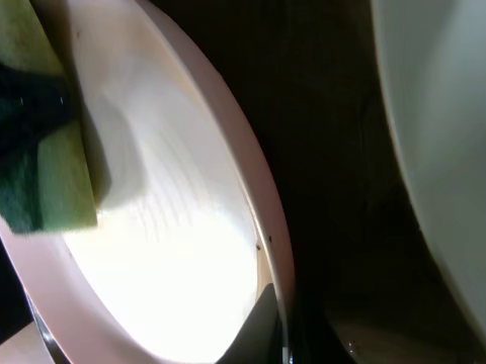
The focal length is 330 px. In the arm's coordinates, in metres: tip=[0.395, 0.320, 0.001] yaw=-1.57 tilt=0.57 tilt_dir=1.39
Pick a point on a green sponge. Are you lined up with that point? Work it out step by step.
Green sponge: pixel (39, 191)
Going straight down, the gripper lands at: (288, 299)
Offset right in the image ~ -0.103 m
Offset up in the image ~ 0.018 m
Image right, in the arm's axes = (cos(yaw), sin(yaw)) = (cos(-1.57), sin(-1.57)) = (0.001, -1.000)
Image up, in the arm's axes = (-sin(yaw), cos(yaw)) = (1.000, 0.001)
Move = offset right * image right + offset up * image up = -0.103 * (0.001, -1.000) + 0.018 * (1.000, 0.001) = (0.018, 0.103) m
Target = tip + move = (0.395, 0.320) + (0.018, 0.103) = (0.413, 0.423) m
Distance to move = sqrt(0.018**2 + 0.103**2) = 0.105 m
Lined up (within 0.02 m)? 0.105 >= 0.02, so no
